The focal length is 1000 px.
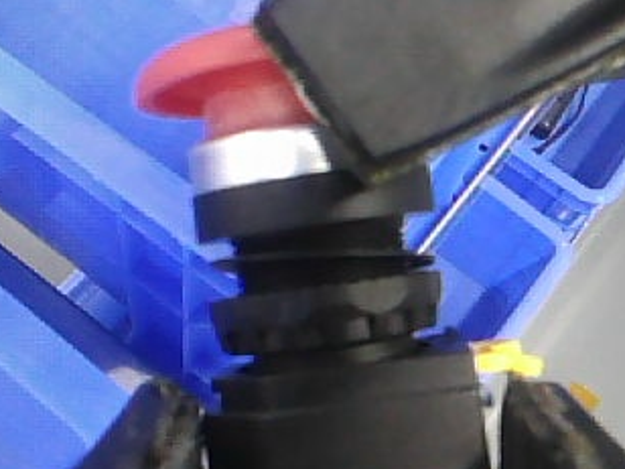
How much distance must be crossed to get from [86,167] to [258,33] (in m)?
0.198

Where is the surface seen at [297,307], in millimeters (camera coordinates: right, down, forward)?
(-2, 8, 115)

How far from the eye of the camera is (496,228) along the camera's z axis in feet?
3.361

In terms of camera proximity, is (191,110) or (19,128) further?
(19,128)

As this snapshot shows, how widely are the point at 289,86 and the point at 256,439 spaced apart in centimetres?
4.0

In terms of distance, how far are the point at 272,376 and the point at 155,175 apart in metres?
0.189

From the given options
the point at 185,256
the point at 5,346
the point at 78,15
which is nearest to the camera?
the point at 5,346

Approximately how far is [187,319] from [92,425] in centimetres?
8.2

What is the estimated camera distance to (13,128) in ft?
1.032

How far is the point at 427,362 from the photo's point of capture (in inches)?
4.47

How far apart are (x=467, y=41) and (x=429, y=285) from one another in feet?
0.101

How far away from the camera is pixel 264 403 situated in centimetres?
11.3

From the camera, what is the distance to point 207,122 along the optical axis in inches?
4.79

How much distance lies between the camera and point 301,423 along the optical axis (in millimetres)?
112

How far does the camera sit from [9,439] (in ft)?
1.291

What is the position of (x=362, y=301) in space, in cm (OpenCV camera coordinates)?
(0.6, 0.8, 11.5)

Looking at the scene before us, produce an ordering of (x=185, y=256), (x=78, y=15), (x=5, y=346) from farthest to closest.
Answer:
(x=78, y=15), (x=185, y=256), (x=5, y=346)

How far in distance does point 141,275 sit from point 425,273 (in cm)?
23.8

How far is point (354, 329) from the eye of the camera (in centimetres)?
11.4

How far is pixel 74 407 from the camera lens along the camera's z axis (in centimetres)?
26.9

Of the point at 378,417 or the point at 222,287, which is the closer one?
the point at 378,417

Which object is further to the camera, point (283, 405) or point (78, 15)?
point (78, 15)

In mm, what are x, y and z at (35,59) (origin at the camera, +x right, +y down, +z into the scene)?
(-130, -82, 477)
